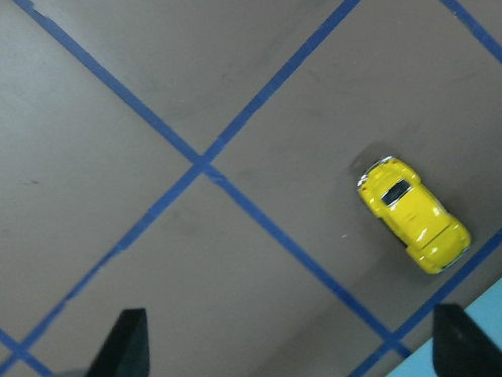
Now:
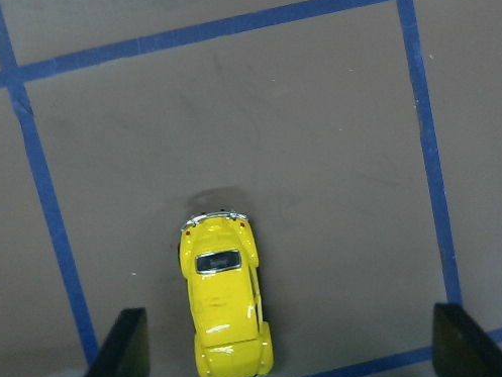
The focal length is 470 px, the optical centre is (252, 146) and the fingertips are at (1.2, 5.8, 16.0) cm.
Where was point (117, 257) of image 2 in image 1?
[328, 232]
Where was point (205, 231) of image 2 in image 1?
[374, 180]
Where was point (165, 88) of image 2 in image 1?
[293, 111]
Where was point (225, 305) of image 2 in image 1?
[418, 214]
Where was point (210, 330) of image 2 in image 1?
[419, 237]
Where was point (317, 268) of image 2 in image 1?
[458, 158]
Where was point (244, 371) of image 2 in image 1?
[454, 251]
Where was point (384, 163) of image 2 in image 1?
[459, 65]
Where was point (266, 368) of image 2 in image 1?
[467, 241]
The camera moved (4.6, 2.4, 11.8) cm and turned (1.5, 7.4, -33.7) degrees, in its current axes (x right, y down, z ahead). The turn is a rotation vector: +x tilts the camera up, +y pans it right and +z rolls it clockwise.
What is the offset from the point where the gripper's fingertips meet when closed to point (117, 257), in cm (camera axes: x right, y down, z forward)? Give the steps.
Match in image 1: (328, 232)
Lens distortion: small
Corrected for the turn = (328, 232) rotated by (-1.5, -7.4, 33.7) degrees = (207, 254)
Shift in x = 207 - 117 = 90 px
Pixels from centre = 207 - 252 = -45 px
Depth = (focal length * move right - pixels from centre * move ahead) / shift = (470 * 4.6 - (-45) * 11.8) / 90 = (2162 - (-531)) / 90 = 2693 / 90 = 29.9 cm
Right of the camera = (x - centre x) * depth / focal length = (117 - 252) * 29.9 / 470 = -8.6 cm
Down from the camera = (y - centre y) * depth / focal length = (257 - 146) * 29.9 / 470 = 7.1 cm
Offset = (right, down, depth) - fingertips = (-8.6, 7.1, 29.9) - (1.2, 5.8, 16.0) = (-9.8, 1.3, 13.9) cm
Is that point where the fingertips would close? no
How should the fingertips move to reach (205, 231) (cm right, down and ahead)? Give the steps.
Match in image 1: (374, 180)
Lens distortion: small
Corrected for the turn = (374, 180) rotated by (-1.5, -7.4, 33.7) degrees = (273, 235)
Shift in x = 273 - 205 = 68 px
Pixels from centre = 273 - 252 = 21 px
Depth = (focal length * move right - pixels from centre * move ahead) / shift = (470 * 4.6 - 21 * 11.8) / 68 = (2162 - 247.8) / 68 = 1914.2 / 68 = 28.2 cm
Right of the camera = (x - centre x) * depth / focal length = (205 - 252) * 28.2 / 470 = -2.8 cm
Down from the camera = (y - centre y) * depth / focal length = (231 - 146) * 28.2 / 470 = 5.1 cm
Offset = (right, down, depth) - fingertips = (-2.8, 5.1, 28.2) - (1.2, 5.8, 16.0) = (-4.0, -0.7, 12.2) cm
Is that point where the fingertips would close? no
